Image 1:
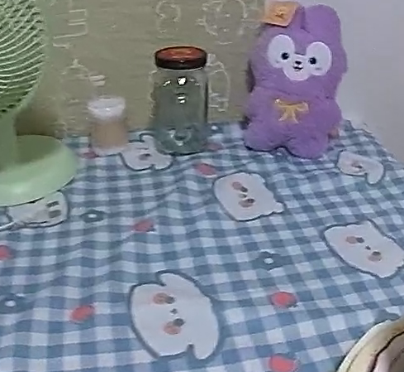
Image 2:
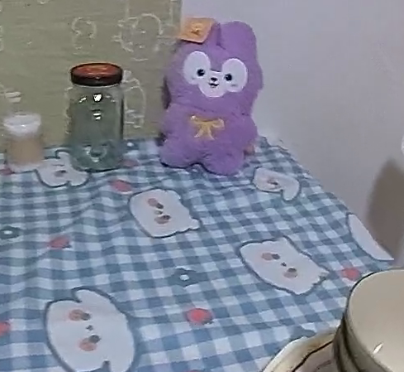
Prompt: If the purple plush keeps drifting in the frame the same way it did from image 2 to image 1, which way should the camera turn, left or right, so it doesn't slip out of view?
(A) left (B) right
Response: (B)

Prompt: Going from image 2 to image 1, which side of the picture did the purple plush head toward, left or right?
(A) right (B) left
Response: (A)

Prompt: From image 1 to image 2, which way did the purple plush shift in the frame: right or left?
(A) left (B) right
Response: (A)

